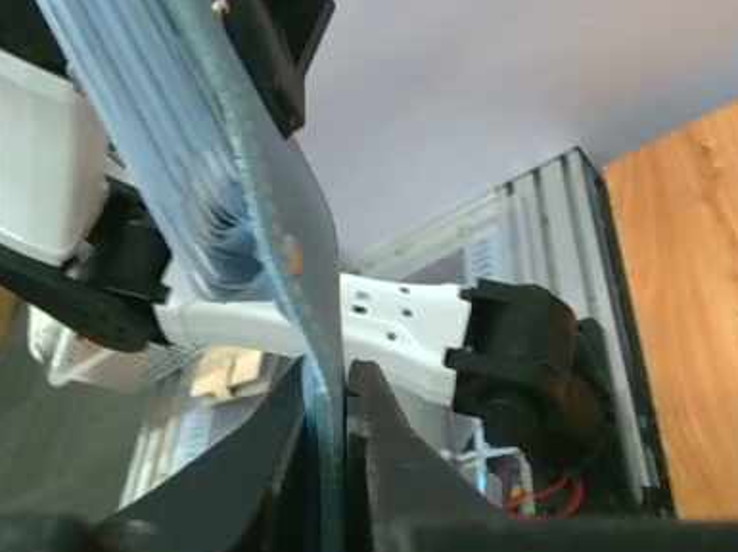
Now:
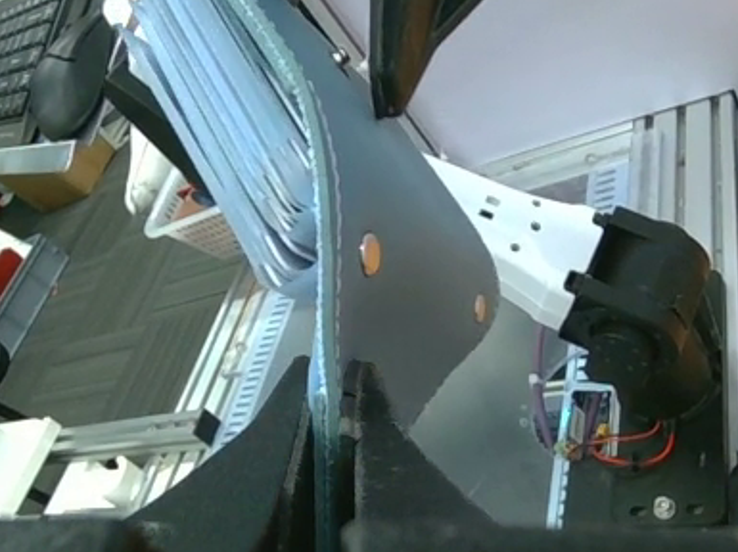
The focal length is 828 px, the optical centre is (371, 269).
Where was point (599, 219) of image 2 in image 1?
[465, 294]
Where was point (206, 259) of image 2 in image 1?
[118, 397]
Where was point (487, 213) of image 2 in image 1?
[360, 308]
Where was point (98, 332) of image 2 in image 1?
[28, 488]
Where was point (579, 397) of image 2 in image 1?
[492, 463]
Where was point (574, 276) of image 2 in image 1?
[451, 353]
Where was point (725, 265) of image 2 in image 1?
[600, 310]
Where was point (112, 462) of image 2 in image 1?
out of view
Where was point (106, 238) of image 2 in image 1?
[20, 391]
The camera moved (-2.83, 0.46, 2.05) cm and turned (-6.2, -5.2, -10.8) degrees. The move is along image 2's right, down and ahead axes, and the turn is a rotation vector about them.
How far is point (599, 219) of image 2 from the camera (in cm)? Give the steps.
Same point in image 1: (465, 294)
Lens distortion: small
Corrected for the turn = (465, 294) rotated by (6.2, 5.2, 10.8) degrees = (544, 229)
Shift in x = 544 - 599 = -55 px
Pixels from centre = 544 - 371 = 173 px
Depth = (focal length * move right - pixels from centre * move ahead) / shift = (828 * (-2.83) - 173 * 2.05) / (-55) = (-2343.24 - 354.65) / (-55) = -2697.89 / (-55) = 49.1 cm
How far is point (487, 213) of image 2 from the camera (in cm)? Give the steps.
Same point in image 1: (360, 308)
Lens distortion: small
Corrected for the turn = (360, 308) rotated by (6.2, 5.2, 10.8) degrees = (436, 223)
Shift in x = 436 - 487 = -51 px
Pixels from centre = 436 - 371 = 65 px
Depth = (focal length * move right - pixels from centre * move ahead) / shift = (828 * (-2.83) - 65 * 2.05) / (-51) = (-2343.24 - 133.25) / (-51) = -2476.49 / (-51) = 48.6 cm
